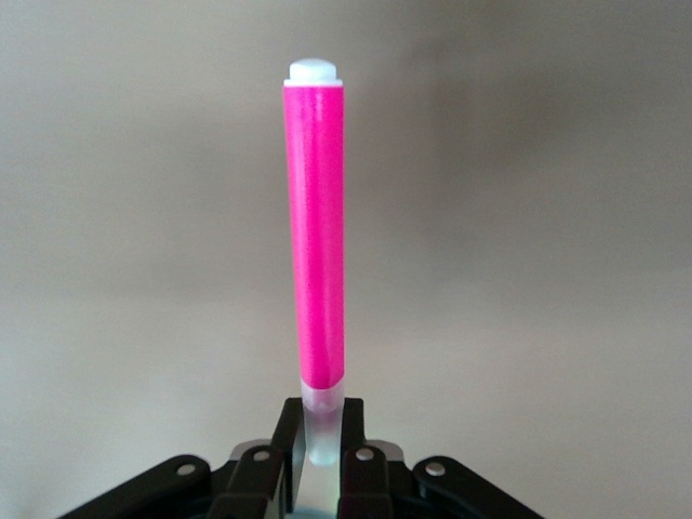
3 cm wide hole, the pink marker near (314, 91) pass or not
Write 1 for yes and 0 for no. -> 1
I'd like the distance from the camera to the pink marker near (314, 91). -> 10.5 cm, roughly.
